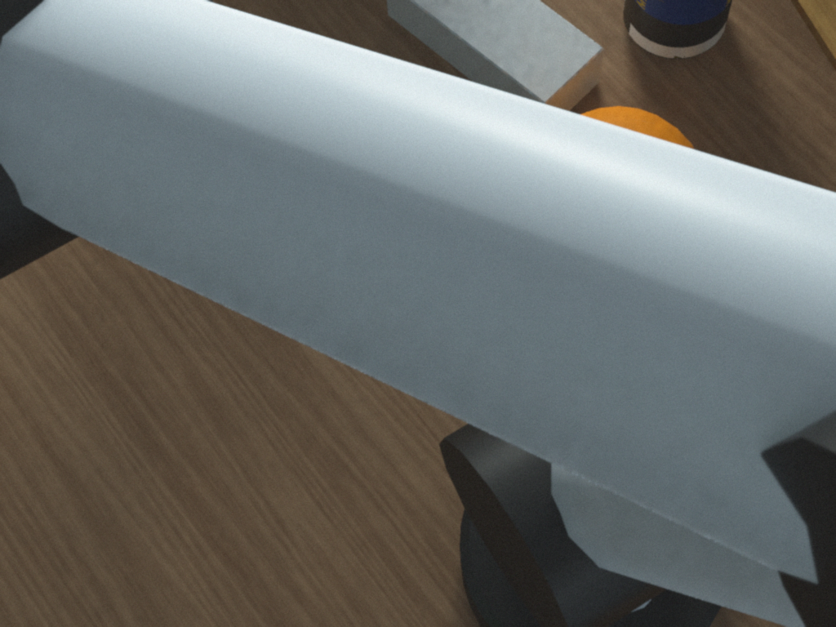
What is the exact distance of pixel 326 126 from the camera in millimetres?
300

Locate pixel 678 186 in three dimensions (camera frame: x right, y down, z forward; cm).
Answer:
(4.7, -2.3, 26.2)

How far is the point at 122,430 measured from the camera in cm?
68.2

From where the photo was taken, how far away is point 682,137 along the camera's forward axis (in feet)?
2.164

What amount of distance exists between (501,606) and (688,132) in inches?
10.50

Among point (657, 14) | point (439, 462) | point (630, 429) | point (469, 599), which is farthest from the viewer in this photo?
point (657, 14)

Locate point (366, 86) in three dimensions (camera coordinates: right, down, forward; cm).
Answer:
(-1.1, -4.7, 30.5)

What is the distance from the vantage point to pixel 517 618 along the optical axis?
60.5 cm

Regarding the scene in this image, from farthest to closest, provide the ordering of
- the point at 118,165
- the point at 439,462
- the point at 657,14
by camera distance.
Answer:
the point at 657,14
the point at 439,462
the point at 118,165

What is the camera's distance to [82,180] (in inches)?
13.45

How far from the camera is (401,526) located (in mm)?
658

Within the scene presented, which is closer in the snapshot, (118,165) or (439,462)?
(118,165)

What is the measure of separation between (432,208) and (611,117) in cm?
39.3

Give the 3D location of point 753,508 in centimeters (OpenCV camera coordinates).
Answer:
(5.6, 3.2, 24.2)

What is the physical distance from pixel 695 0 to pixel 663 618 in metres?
0.293

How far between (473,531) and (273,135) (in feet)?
1.134

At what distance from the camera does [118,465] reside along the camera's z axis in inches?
26.59

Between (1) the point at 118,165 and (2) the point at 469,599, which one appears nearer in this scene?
(1) the point at 118,165

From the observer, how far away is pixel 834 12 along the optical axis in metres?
0.749

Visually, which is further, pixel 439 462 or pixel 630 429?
pixel 439 462

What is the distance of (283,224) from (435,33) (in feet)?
1.508

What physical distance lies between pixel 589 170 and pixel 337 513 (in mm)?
416

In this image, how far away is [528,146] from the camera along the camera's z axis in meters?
0.278
